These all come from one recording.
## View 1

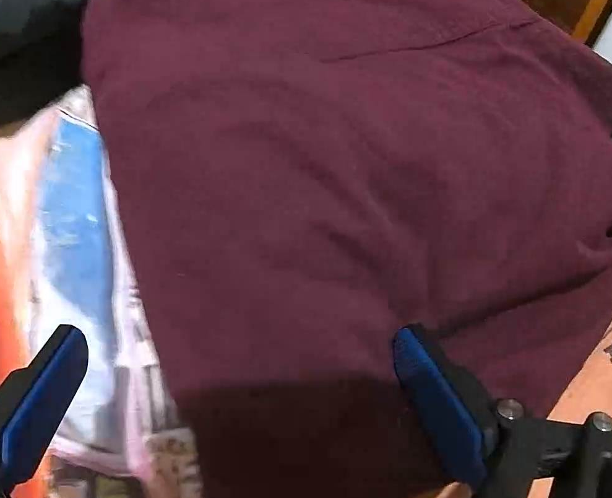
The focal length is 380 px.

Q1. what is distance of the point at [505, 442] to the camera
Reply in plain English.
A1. The photo places the point at [505, 442] at a depth of 6.4cm.

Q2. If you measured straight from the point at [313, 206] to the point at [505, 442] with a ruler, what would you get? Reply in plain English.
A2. As the crow flies, the point at [313, 206] to the point at [505, 442] is 9.6cm.

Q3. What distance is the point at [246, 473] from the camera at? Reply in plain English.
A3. From the lens, the point at [246, 473] is about 10.5cm away.

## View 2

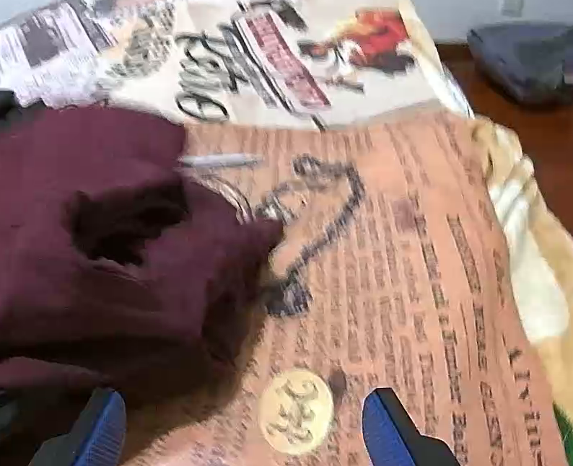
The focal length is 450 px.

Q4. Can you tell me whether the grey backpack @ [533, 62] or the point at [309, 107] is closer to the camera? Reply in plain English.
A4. Between the grey backpack @ [533, 62] and the point at [309, 107], the one more in the foreground is the point at [309, 107].

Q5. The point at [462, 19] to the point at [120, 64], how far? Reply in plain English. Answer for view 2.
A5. The distance separating the point at [462, 19] and the point at [120, 64] is roughly 133.7cm.

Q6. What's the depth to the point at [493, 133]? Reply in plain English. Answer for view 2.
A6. The depth at the point at [493, 133] is 38.9cm.

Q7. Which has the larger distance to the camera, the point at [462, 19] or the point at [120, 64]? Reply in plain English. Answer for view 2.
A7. Of the point at [462, 19] and the point at [120, 64], the one sitting further away is the point at [462, 19].

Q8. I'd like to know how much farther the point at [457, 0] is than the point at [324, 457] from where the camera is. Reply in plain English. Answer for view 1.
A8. The range offset of the point at [457, 0] beyond the point at [324, 457] is 5.7cm.

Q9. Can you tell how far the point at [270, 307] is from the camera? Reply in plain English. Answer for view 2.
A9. The distance between the lens and the point at [270, 307] is 23.2cm.

